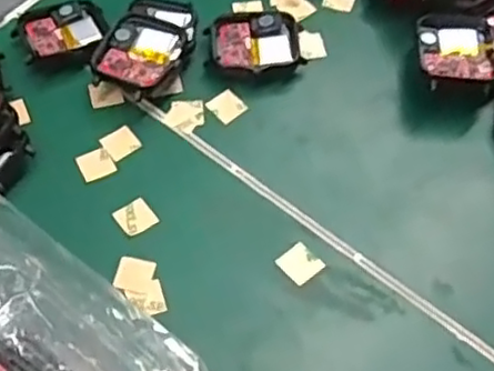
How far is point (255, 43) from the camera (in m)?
0.362
